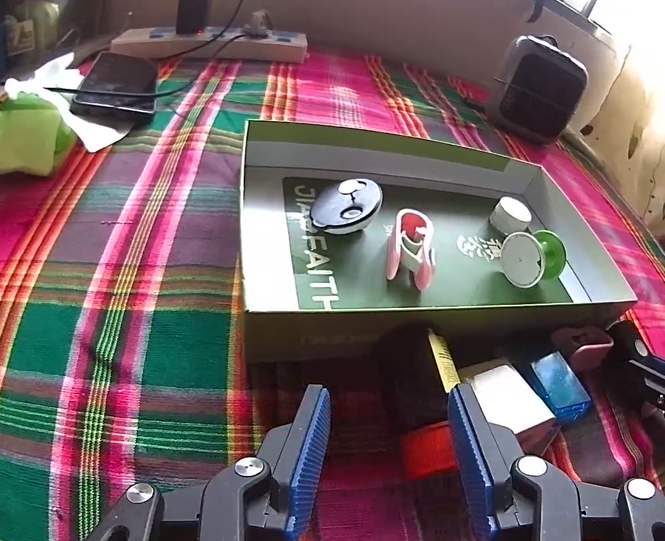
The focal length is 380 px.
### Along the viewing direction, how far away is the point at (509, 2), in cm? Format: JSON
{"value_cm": 44.6}

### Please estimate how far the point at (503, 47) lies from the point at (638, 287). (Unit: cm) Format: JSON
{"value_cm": 46.5}

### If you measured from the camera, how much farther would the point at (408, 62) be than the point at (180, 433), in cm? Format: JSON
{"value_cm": 40.9}

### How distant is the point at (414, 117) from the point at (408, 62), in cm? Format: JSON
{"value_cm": 24.8}

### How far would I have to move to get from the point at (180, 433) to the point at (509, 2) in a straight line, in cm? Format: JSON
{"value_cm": 68.3}

